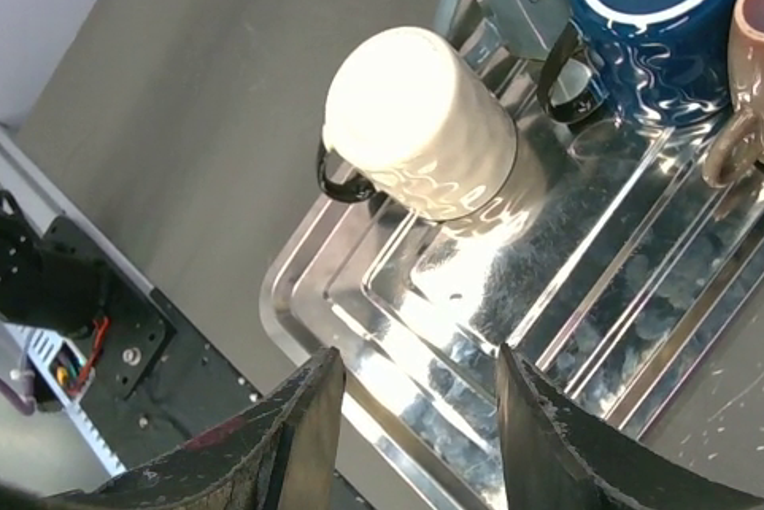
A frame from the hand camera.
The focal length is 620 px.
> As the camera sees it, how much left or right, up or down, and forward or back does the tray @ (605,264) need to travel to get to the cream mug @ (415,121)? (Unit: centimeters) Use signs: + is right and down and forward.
(-10.5, -7.3, -2.8)
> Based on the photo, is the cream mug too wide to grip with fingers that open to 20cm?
no
